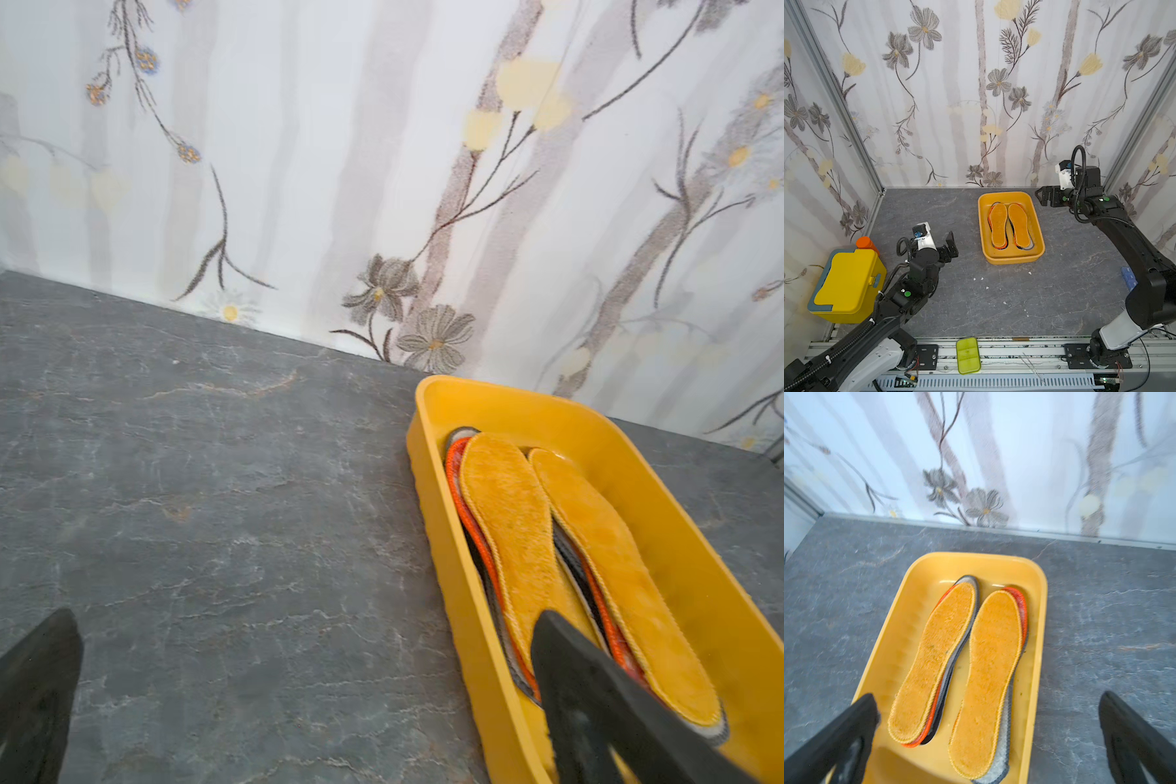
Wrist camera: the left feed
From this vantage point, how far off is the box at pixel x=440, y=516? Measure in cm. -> 35.4 cm
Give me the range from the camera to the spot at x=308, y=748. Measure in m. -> 0.257 m
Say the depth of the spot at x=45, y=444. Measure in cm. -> 31.3 cm
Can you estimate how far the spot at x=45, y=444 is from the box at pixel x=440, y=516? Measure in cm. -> 32.3 cm
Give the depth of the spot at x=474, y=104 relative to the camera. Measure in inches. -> 18.6 in
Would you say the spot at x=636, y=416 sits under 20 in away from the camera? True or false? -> False
